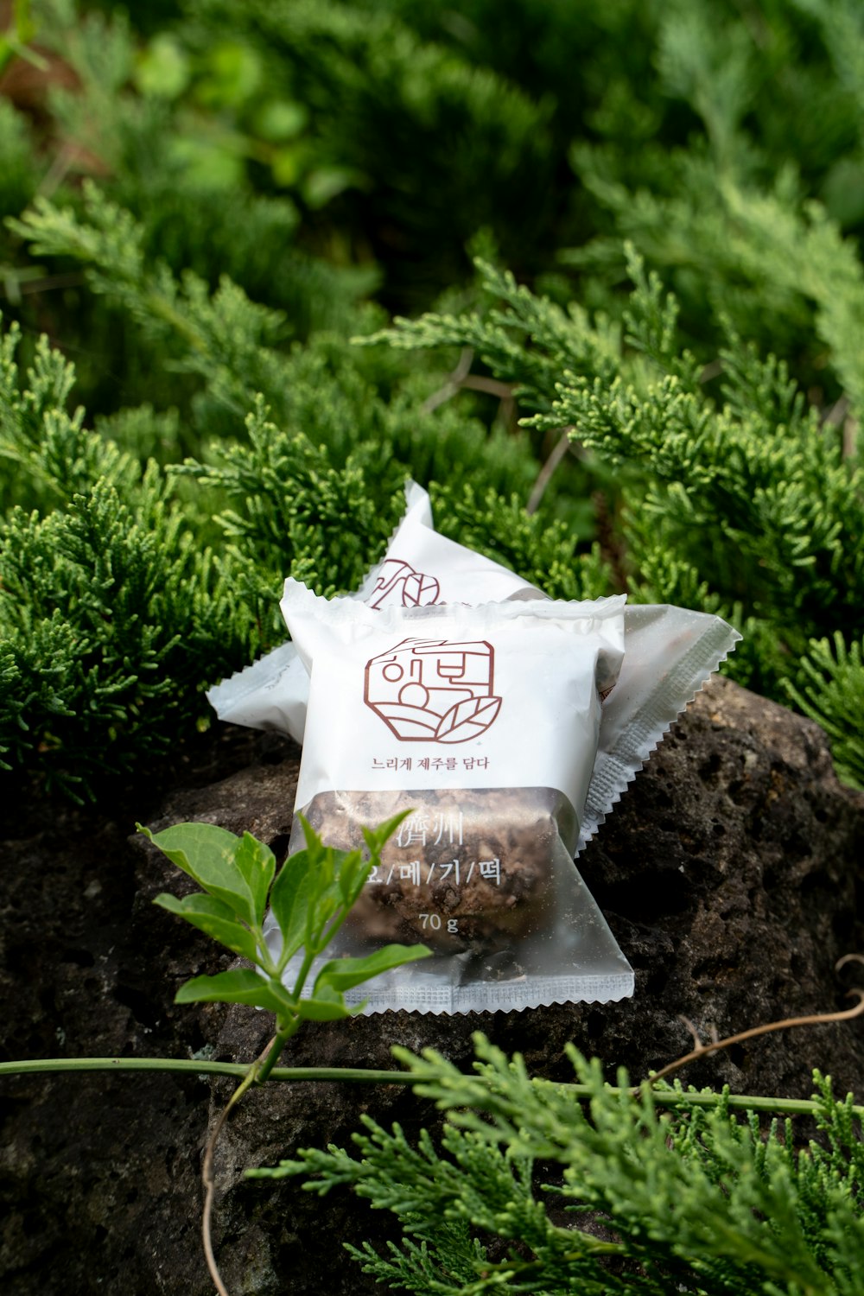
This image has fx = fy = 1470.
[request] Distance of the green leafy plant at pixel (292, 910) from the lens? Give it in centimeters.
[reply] 33.9
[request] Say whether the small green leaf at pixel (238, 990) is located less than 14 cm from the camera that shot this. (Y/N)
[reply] N
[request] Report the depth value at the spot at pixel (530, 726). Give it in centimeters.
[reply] 37.5
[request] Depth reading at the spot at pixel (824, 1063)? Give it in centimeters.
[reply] 41.8
